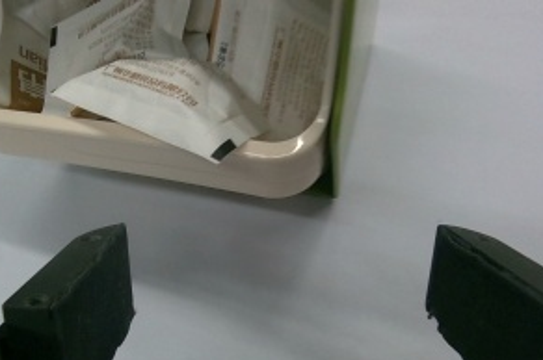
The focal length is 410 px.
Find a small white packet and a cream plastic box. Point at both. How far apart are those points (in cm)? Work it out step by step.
Small white packet: at (172, 97), depth ≈ 10.9 cm
Cream plastic box: at (270, 169), depth ≈ 11.2 cm
Difference in the image plane ≈ 3.3 cm
Depth difference = 11.2 - 10.9 = 0.3 cm
Distance = sqrt(difference in the image plane^2 + depth difference^2) = sqrt(3.3^2 + 0.3^2) = 3.3 cm
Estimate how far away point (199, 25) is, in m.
0.131
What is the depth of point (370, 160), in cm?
18.5
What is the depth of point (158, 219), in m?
0.182
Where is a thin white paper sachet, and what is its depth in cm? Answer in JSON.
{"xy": [270, 32], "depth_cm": 12.2}
